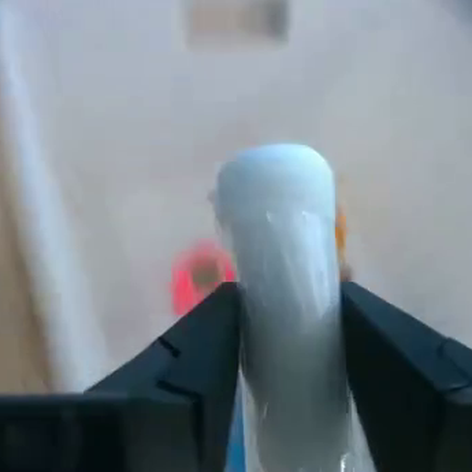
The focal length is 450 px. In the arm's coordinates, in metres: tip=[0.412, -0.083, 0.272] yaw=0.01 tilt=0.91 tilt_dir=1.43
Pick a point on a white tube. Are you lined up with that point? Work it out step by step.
White tube: pixel (279, 245)
Spot straight below the gripper: (299, 309)
Gap right in the image ≈ -0.010 m
Gap up in the image ≈ 0.007 m
Image right, in the arm's axes = (cos(yaw), sin(yaw)) = (cos(0.01), sin(0.01)) = (1.000, 0.010)
Image up, in the arm's axes = (-sin(yaw), cos(yaw)) = (-0.010, 1.000)
Move = gap right · image right + gap up · image up = -0.010 · (1.000, 0.010) + 0.007 · (-0.010, 1.000) = (-0.010, 0.007) m
New position = tip + move = (0.412, -0.083) + (-0.010, 0.007) = (0.402, -0.076) m
Distance to move = √((-0.010)² + 0.007²) = 0.012 m
Lined up (within 0.02 m)? 0.012 < 0.02, so yes
